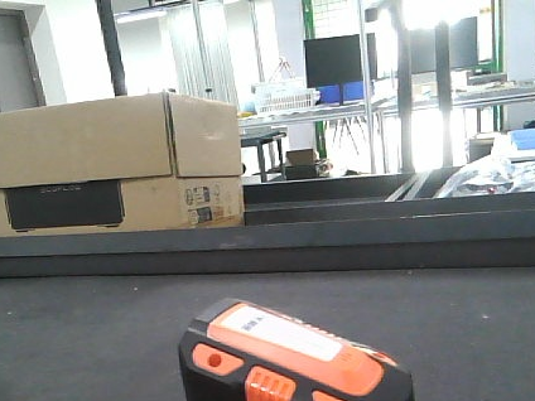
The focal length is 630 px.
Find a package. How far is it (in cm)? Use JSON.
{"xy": [145, 163], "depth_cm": 103.4}
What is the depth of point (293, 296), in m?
0.87
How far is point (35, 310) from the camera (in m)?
0.97
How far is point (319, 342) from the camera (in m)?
0.29
